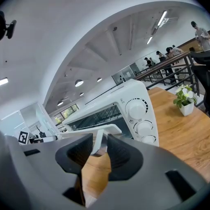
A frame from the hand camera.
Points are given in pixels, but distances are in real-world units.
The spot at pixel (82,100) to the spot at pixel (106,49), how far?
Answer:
4.64 m
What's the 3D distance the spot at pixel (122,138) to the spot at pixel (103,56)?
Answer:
5.37 m
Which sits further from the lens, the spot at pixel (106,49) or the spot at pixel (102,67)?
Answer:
The spot at pixel (102,67)
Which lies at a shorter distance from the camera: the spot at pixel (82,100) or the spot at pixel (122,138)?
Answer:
The spot at pixel (122,138)
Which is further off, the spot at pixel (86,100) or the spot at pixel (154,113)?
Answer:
The spot at pixel (86,100)
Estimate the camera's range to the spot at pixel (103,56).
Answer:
3.97 m
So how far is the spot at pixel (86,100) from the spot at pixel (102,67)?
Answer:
3.44 m
